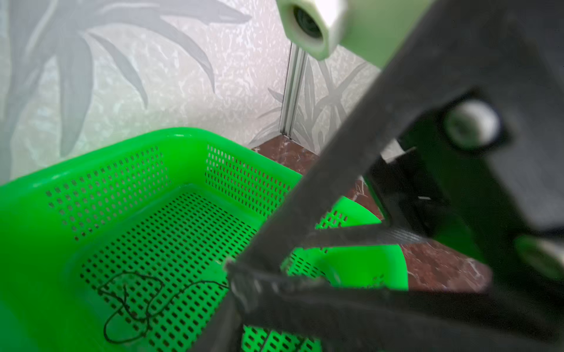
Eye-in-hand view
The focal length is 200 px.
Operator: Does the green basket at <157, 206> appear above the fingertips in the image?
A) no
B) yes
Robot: B
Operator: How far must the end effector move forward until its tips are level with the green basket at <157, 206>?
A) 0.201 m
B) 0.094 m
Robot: A
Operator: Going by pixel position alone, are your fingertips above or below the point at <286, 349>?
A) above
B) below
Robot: A
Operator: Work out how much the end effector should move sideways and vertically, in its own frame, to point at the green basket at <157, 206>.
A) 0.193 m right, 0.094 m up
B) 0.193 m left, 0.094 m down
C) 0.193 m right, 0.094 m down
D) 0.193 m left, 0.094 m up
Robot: B
